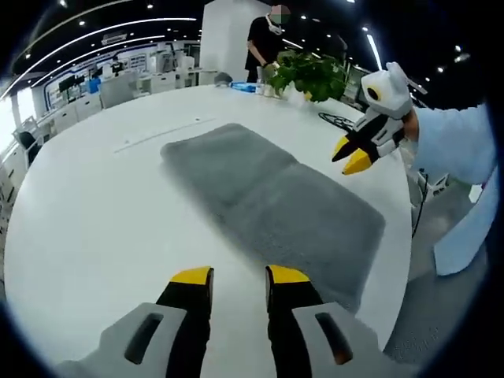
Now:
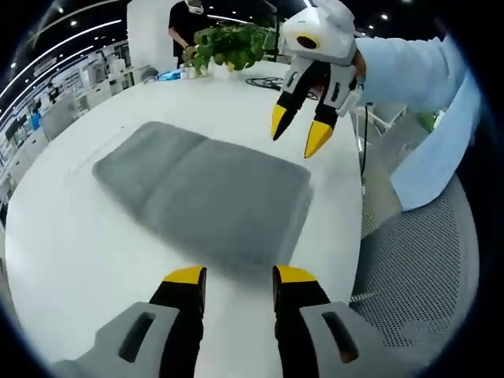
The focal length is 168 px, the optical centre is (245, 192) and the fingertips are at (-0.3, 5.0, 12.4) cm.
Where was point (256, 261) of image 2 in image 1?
[333, 288]
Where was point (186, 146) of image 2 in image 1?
[277, 162]
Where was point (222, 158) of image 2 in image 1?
[313, 185]
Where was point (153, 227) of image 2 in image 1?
[239, 233]
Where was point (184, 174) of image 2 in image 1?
[278, 189]
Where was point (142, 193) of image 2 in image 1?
[228, 193]
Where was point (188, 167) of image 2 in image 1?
[281, 183]
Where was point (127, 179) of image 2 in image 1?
[208, 173]
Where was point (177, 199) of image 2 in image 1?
[271, 214]
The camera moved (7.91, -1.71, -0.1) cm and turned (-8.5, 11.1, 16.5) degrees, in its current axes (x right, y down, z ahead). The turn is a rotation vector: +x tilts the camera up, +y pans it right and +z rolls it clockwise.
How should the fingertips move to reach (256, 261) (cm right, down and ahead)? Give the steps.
In image 1: (333, 288)
Lens distortion: too large to triangulate
Depth by eye ≈ 15.9 cm
Right of the camera ≈ 1.0 cm
Down from the camera ≈ 7.0 cm
Offset = (right, down, depth) - fingertips = (1.0, 7.0, 15.9) - (-0.3, 5.0, 12.4) = (1.3, 2.0, 3.5) cm
Would closing now pinch that exact spot? no
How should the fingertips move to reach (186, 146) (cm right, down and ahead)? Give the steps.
In image 1: (277, 162)
Lens distortion: too large to triangulate
Depth by eye ≈ 26.0 cm
Right of the camera ≈ -9.9 cm
Down from the camera ≈ -7.6 cm
Offset = (right, down, depth) - fingertips = (-9.9, -7.6, 26.0) - (-0.3, 5.0, 12.4) = (-9.6, -12.6, 13.6) cm
Would closing now pinch that exact spot? no
